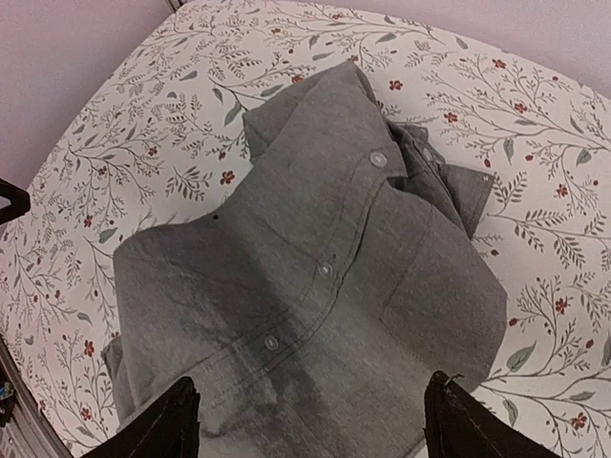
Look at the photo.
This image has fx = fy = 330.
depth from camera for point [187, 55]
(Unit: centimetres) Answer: About 44.4 centimetres
